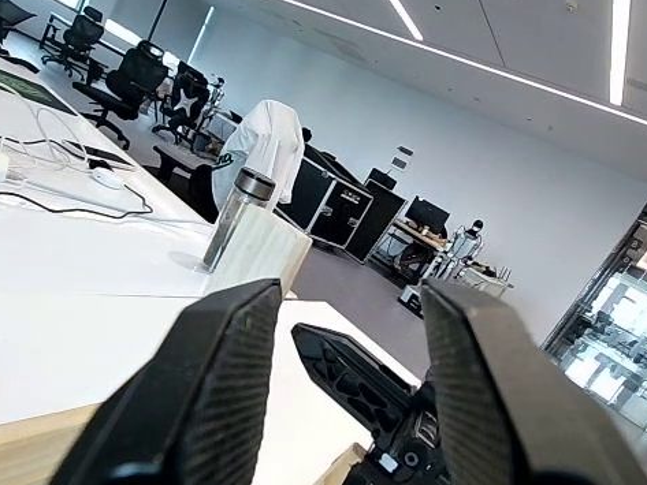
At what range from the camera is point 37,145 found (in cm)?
86.7

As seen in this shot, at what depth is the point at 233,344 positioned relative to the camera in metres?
0.069

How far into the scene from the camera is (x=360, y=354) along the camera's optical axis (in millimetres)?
219

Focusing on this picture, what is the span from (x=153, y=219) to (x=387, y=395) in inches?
28.50

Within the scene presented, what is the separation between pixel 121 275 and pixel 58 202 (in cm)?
21.3

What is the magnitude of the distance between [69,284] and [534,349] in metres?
0.533

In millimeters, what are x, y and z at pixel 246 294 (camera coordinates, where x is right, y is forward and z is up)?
(-15, 82, -10)

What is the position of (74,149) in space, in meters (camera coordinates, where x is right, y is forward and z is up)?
(-0.540, 0.946, 0.200)

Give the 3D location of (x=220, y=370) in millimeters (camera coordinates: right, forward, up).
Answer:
(-16, 65, -20)

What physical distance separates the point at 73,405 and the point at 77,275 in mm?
219

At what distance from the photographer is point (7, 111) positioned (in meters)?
0.981

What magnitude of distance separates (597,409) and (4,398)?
0.388m

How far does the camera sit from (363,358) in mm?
216

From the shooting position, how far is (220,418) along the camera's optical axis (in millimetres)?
65

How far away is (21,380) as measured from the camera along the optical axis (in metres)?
0.336

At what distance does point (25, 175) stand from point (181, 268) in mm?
293

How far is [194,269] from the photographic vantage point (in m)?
0.703

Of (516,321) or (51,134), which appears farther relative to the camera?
(51,134)

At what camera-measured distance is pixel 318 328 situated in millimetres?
226
